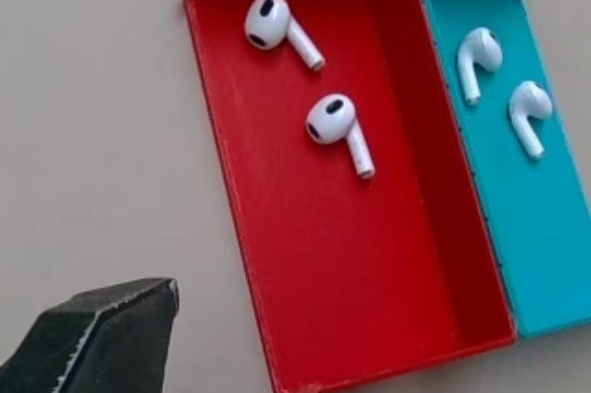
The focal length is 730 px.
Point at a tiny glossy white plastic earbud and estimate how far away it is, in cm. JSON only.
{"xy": [331, 122], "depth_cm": 24.4}
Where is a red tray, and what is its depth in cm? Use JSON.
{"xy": [372, 273], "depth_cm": 24.8}
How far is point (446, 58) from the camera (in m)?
0.280
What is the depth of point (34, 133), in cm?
21.8
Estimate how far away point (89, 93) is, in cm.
22.8
